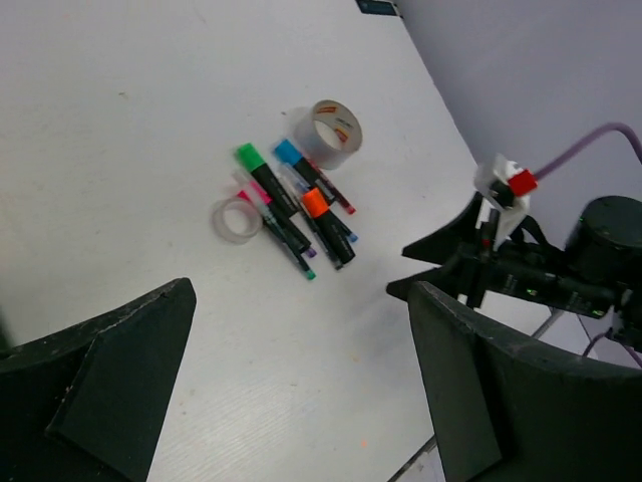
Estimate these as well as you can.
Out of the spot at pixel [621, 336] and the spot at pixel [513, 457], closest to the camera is the spot at pixel [513, 457].
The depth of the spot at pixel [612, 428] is 2 inches.
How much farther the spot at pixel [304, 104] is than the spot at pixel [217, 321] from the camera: 6 inches.
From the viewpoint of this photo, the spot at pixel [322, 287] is 20 inches away.
